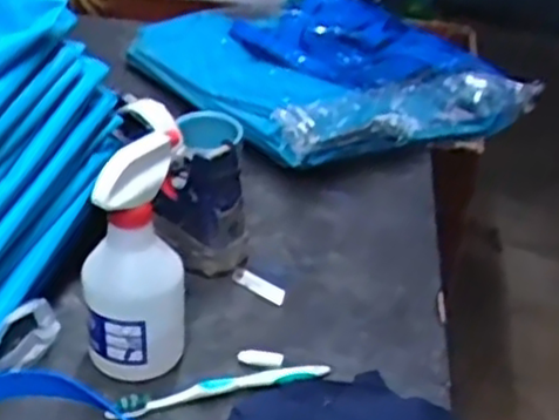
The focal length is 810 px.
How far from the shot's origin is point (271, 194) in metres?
0.88

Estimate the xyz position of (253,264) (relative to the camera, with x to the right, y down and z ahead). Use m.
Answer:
(-0.025, 0.052, 0.773)

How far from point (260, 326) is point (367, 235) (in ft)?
0.62

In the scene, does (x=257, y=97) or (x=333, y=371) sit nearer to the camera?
(x=333, y=371)

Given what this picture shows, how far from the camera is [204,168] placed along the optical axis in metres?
0.72

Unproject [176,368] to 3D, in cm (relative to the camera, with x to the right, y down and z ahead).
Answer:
(-8.5, 13.1, 65.8)

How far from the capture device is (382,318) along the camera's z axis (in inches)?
28.46

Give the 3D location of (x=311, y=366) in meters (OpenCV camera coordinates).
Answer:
(0.026, 0.127, 0.652)

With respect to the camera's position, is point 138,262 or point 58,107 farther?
point 58,107

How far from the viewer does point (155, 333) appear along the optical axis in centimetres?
63.2

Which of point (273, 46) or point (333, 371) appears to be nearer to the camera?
point (333, 371)

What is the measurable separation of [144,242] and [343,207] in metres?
0.32

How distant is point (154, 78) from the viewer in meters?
1.10

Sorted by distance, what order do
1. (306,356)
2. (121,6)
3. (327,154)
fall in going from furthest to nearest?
(121,6), (327,154), (306,356)

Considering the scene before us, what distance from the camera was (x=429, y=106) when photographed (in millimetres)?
1031

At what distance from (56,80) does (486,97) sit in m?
0.58

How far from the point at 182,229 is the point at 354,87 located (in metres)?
0.35

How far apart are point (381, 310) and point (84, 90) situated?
0.33 m

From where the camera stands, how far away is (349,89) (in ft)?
3.23

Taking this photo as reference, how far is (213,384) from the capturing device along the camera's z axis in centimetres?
62.1

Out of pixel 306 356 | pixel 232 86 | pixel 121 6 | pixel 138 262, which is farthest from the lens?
pixel 121 6

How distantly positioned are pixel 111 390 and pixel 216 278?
0.520 ft

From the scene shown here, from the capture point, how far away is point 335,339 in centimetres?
69.6
